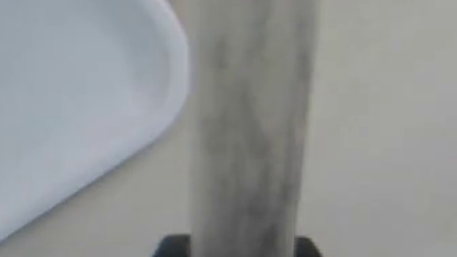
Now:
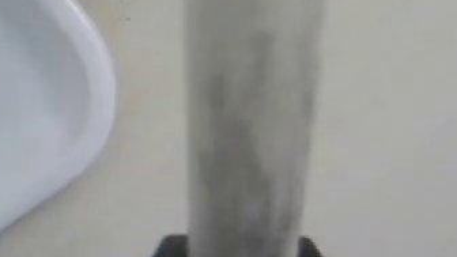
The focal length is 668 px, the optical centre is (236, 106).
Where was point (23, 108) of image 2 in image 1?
[113, 82]
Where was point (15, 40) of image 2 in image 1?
[110, 26]
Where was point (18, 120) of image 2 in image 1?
[108, 92]
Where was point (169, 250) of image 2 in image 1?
on the gripper
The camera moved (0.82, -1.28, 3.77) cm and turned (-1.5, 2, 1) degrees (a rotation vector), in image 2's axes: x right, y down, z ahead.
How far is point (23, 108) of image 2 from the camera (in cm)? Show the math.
In image 1: (113, 82)
Lens distortion: small
With the camera's turn undone = (113, 82) rotated by (1.5, -2, -1) degrees = (88, 67)
Disparity in x = 88 - 23 = 65 px
Pixels from centre = 88 - 236 = -148 px
Depth = (focal length · move right - pixels from centre · move ahead) / disparity = (668 · 0.82 - (-148) · 3.77) / 65 = (547.76 - (-557.96)) / 65 = 1105.72 / 65 = 17.0 cm
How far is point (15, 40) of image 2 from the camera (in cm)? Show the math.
In image 1: (110, 26)
Lens distortion: small
With the camera's turn undone = (110, 26) rotated by (1.5, -2, -1) degrees = (84, 10)
Disparity in x = 84 - 15 = 69 px
Pixels from centre = 84 - 236 = -152 px
Depth = (focal length · move right - pixels from centre · move ahead) / disparity = (668 · 0.82 - (-152) · 3.77) / 69 = (547.76 - (-573.04)) / 69 = 1120.8 / 69 = 16.2 cm
